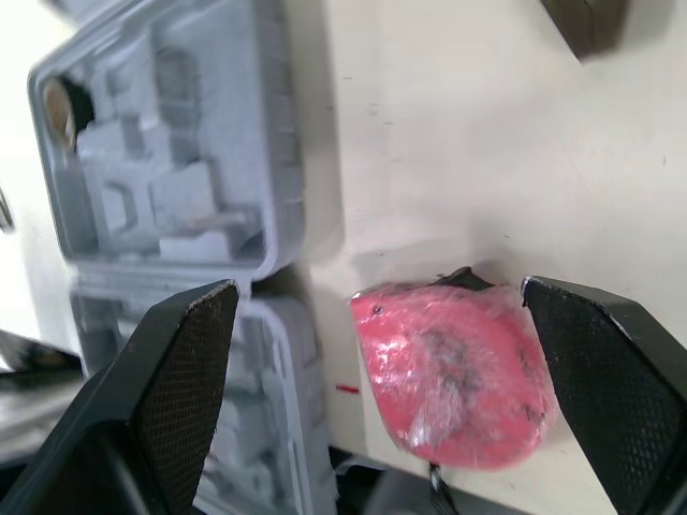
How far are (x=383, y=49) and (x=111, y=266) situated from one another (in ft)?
0.647

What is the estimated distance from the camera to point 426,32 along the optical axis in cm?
12.5

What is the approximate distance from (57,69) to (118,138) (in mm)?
71

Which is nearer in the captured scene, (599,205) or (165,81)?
(599,205)

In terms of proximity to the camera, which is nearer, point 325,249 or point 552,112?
point 552,112

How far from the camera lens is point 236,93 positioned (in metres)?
0.170

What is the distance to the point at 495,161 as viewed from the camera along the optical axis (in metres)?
0.121

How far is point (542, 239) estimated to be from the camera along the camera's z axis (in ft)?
0.385

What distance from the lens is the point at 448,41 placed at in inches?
4.80

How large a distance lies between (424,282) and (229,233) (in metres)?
0.087

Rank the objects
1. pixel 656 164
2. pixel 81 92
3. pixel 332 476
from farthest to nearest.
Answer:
pixel 81 92
pixel 332 476
pixel 656 164

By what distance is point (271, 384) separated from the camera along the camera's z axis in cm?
18.4

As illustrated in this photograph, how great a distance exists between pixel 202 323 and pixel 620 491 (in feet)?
0.249

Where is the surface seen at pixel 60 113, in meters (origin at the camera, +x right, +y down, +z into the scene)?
(-0.172, -0.087, 0.250)

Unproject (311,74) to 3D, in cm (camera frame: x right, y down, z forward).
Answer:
(-1.2, -6.6, 15.1)

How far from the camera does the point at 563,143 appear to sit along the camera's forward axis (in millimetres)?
110

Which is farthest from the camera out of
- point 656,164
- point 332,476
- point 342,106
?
point 332,476

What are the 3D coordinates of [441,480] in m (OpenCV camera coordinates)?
(0.035, 0.082, 0.154)

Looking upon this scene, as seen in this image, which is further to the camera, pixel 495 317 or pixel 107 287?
pixel 107 287

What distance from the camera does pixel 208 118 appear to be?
0.608 feet

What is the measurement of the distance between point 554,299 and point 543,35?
6.8cm

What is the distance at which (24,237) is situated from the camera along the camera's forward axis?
14.59 inches

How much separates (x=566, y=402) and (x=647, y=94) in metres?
0.073
